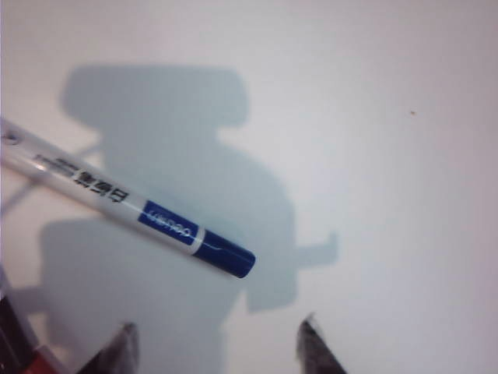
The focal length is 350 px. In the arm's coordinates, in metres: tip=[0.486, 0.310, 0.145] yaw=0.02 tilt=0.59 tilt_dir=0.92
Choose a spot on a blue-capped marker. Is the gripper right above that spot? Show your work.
Blue-capped marker: pixel (133, 204)
Where the gripper would land: (172, 247)
Offset right in the image ≈ -0.018 m
Offset up in the image ≈ 0.022 m
Image right, in the arm's axes = (cos(yaw), sin(yaw)) = (cos(0.02), sin(0.02)) = (1.000, 0.020)
Image up, in the arm's axes = (-sin(yaw), cos(yaw)) = (-0.020, 1.000)
Move = offset right · image right + offset up · image up = -0.018 · (1.000, 0.020) + 0.022 · (-0.020, 1.000) = (-0.018, 0.022) m
New position = tip + move = (0.486, 0.310) + (-0.018, 0.022) = (0.468, 0.332) m
Length of the move = √((-0.018)² + 0.022²) = 0.028 m
Lined up (within 0.02 m)? 0.028 ≥ 0.02, so no
